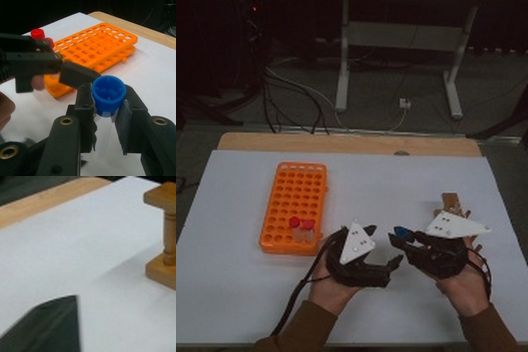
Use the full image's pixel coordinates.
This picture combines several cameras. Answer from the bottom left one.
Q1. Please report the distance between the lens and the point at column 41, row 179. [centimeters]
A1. 234.6 cm

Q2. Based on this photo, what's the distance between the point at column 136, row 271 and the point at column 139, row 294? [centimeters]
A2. 3.7 cm

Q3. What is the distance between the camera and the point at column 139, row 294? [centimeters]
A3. 32.0 cm

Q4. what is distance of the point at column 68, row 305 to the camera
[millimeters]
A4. 100 mm

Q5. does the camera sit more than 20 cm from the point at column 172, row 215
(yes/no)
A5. Yes

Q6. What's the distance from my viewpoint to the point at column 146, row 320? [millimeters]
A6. 290 mm

